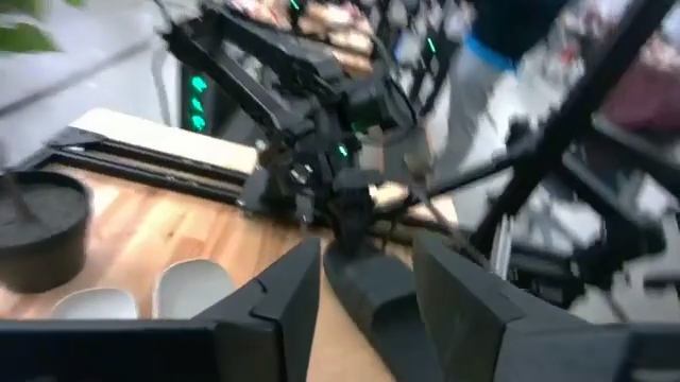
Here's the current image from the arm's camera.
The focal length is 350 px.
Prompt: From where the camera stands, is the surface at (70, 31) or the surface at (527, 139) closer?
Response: the surface at (527, 139)

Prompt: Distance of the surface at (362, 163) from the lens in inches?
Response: about 20.1 inches

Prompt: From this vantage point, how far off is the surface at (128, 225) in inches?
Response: about 19.6 inches

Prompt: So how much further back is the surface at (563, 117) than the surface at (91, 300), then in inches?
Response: about 4.9 inches

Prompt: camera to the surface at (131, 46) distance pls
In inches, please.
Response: about 123.5 inches

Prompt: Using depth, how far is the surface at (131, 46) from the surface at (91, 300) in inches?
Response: about 141.4 inches

